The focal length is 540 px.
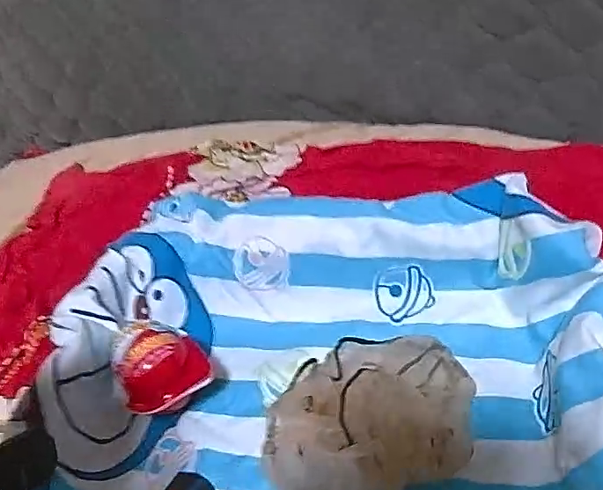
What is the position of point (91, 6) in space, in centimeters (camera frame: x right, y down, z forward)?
(-25.5, -27.6, 55.1)

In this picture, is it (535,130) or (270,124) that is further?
(270,124)

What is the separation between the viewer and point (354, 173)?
42.6 centimetres

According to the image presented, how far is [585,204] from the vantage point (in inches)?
13.22

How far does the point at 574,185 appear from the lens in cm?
35.4

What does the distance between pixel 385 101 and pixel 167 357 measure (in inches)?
13.18

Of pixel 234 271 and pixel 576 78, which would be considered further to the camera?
pixel 576 78

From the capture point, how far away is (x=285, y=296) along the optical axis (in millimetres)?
328

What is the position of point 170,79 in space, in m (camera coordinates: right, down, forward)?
(-0.152, -0.184, 0.573)

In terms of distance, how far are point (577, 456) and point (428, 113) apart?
0.380 meters

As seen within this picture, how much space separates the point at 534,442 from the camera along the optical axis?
22.1cm

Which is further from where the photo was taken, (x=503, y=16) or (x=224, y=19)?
(x=224, y=19)

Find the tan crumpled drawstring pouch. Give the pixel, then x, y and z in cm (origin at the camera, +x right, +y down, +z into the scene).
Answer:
(372, 426), at (2.8, 7.5, 21.4)

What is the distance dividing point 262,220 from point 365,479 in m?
0.175

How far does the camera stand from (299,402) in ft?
0.759

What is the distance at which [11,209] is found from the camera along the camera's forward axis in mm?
553

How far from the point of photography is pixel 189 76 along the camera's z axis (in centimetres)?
56.4

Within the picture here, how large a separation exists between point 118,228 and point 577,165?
0.370m
